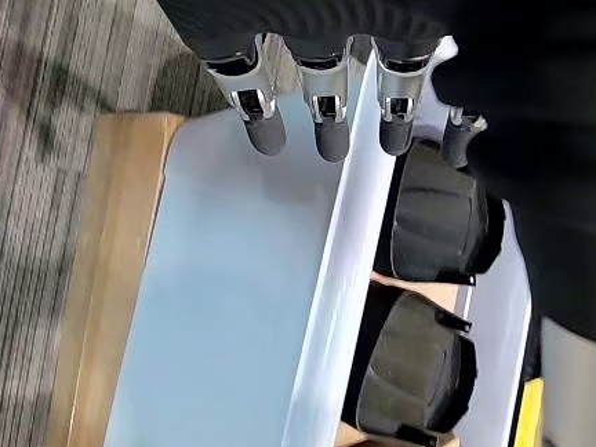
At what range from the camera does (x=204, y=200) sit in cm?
35.0

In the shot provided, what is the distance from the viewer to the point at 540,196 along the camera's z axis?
54mm

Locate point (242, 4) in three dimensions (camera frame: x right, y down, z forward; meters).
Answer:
(-0.010, -0.042, 0.087)

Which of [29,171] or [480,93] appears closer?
[480,93]

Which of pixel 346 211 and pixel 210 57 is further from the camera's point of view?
pixel 346 211

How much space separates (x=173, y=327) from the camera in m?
0.351

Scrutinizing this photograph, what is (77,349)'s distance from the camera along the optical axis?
0.481 meters

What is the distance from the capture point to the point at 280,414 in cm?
23.4

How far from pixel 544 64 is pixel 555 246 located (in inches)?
0.95

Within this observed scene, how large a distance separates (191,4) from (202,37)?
18 millimetres

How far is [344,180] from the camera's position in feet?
0.735

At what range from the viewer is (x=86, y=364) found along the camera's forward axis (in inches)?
18.14

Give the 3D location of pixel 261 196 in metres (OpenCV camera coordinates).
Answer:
(-0.023, -0.018, 0.293)

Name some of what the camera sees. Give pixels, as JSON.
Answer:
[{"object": "box wall", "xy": [237, 304]}]

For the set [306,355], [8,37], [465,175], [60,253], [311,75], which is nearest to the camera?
[311,75]

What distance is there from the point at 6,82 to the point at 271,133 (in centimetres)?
42.6

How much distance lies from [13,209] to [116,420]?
247mm

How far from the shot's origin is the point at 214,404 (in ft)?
0.955
